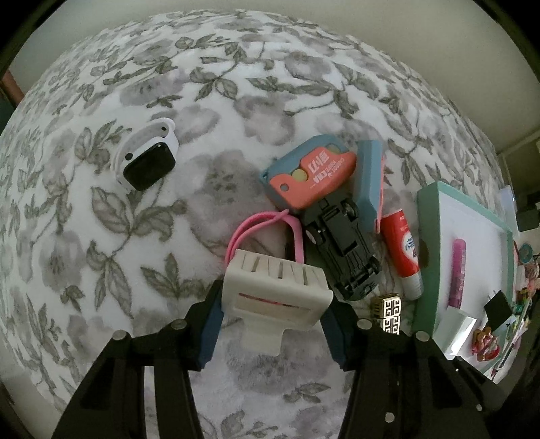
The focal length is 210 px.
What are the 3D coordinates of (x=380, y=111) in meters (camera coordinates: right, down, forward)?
(0.126, -0.135, 0.181)

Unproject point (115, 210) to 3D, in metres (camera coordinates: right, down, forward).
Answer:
(-0.118, -0.017, 0.127)

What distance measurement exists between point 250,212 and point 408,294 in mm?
144

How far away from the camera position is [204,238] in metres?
0.134

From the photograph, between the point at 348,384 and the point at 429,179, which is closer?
the point at 348,384

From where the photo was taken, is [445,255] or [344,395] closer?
[344,395]

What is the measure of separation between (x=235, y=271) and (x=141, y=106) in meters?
0.185

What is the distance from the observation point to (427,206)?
5.83 inches

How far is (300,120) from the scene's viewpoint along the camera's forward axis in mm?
162

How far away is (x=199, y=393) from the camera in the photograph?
0.363 feet

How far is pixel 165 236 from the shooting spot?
0.426 feet

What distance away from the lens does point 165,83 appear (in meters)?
0.152

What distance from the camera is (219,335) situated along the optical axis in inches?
4.83

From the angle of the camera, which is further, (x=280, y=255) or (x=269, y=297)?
(x=280, y=255)

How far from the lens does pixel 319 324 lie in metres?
0.133

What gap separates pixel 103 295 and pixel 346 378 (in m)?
0.199

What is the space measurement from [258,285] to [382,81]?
0.305 metres
